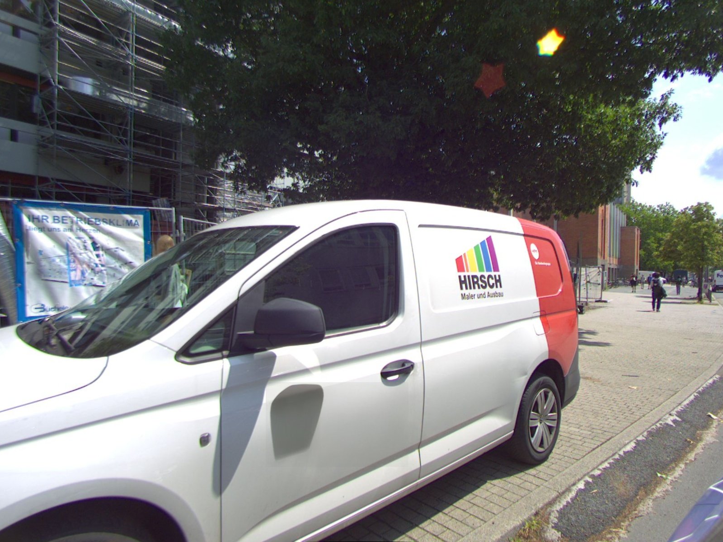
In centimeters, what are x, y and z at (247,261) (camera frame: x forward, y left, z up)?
(184, 46, 4)

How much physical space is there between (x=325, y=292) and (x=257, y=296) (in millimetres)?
774

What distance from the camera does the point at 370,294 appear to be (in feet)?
8.46

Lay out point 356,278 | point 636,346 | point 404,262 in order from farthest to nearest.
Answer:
point 636,346 → point 404,262 → point 356,278

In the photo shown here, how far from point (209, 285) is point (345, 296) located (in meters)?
1.18

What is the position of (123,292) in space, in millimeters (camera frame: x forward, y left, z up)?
(2851, 1509, -129)

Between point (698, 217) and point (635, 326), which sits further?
point (698, 217)

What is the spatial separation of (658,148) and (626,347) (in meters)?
12.0

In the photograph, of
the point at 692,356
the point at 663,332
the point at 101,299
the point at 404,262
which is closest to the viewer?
the point at 404,262

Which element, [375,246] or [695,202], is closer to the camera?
[375,246]

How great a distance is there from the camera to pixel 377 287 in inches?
102

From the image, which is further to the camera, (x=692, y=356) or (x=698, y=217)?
(x=698, y=217)

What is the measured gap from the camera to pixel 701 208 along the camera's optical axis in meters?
28.2

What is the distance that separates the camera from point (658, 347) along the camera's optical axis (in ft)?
27.6

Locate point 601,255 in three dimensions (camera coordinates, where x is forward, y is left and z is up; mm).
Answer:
(43705, -23434, 1407)

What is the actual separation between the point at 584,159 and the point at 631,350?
14284mm

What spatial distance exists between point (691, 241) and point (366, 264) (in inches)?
1310

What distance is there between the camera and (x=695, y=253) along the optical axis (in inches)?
1094

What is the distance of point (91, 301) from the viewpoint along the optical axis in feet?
9.11

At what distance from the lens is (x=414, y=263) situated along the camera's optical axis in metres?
2.49

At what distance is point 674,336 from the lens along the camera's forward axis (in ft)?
33.2

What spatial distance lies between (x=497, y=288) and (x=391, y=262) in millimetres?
915

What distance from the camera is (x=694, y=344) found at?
886cm
